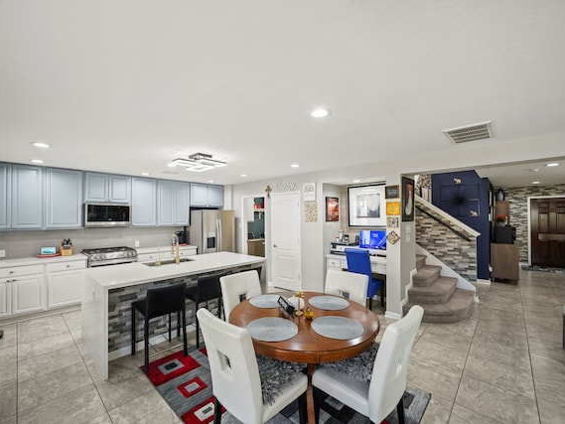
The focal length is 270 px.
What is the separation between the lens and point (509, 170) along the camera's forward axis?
5.19m

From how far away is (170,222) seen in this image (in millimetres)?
5686

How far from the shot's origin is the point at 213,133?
265 cm

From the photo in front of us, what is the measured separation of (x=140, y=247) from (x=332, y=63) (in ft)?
17.6

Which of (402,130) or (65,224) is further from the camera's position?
(65,224)

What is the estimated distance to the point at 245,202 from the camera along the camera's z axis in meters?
6.34

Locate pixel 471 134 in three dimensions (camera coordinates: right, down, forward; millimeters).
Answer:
(1840, -759, 2702)

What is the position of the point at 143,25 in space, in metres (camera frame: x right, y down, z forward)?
(-0.61, -0.81, 1.16)

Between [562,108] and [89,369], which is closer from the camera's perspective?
[562,108]

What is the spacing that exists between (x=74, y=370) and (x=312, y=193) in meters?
3.99

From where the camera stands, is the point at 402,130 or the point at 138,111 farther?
the point at 402,130

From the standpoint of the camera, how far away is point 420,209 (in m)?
5.80

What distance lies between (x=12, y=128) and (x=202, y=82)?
211 cm

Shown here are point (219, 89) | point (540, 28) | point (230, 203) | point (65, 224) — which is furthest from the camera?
point (230, 203)

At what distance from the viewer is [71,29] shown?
1168 millimetres

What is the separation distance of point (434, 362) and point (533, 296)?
379cm

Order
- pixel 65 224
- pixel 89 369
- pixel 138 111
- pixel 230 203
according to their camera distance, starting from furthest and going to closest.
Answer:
pixel 230 203
pixel 65 224
pixel 89 369
pixel 138 111

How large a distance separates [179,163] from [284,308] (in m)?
2.38

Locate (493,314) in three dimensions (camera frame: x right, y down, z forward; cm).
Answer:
(317, 154, 418)

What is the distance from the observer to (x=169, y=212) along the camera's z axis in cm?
567

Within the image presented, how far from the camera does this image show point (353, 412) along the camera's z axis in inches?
82.2

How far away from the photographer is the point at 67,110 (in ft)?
6.70

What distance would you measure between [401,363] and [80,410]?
2.39m
